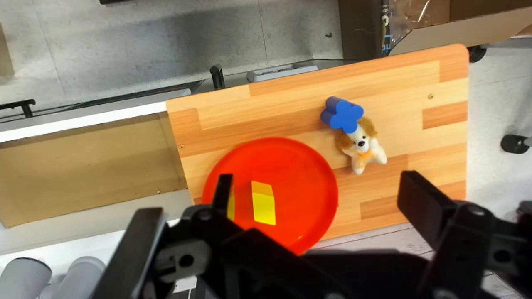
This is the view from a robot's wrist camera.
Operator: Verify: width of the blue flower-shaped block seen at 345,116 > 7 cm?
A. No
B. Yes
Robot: A.
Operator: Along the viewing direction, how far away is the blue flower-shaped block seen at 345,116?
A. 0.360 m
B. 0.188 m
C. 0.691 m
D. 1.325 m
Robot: A.
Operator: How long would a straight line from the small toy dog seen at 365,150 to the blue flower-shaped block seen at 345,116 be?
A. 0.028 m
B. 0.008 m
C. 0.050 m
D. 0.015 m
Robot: C.
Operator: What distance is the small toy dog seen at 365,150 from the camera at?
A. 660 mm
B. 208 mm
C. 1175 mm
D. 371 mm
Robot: D.
